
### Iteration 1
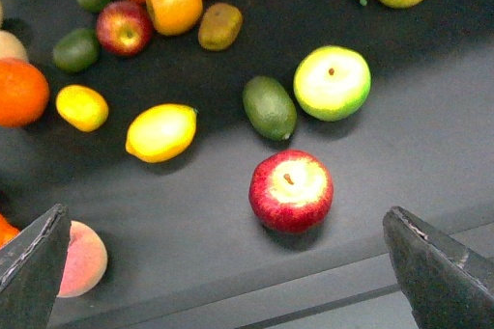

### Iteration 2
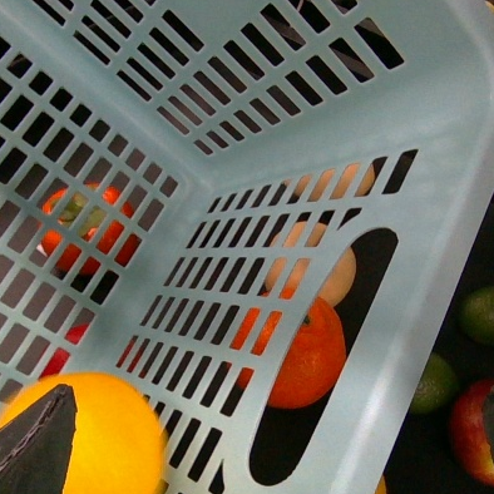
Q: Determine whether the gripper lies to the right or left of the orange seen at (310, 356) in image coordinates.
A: left
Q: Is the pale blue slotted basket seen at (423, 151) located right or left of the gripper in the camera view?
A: right
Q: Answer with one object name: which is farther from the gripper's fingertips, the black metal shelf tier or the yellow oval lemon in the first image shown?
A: black metal shelf tier
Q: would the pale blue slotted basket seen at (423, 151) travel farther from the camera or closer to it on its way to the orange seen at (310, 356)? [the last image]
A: farther
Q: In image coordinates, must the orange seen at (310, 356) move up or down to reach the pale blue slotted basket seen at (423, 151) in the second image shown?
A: up
